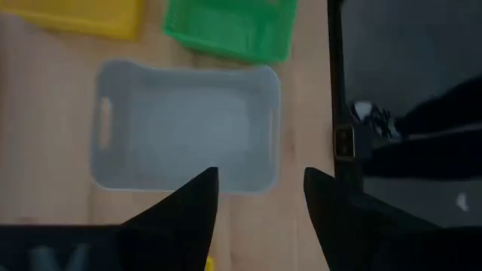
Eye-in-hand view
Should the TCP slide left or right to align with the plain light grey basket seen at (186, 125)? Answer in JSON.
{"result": "left"}
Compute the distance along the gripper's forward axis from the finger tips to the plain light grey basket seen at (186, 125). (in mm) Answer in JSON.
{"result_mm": 222}
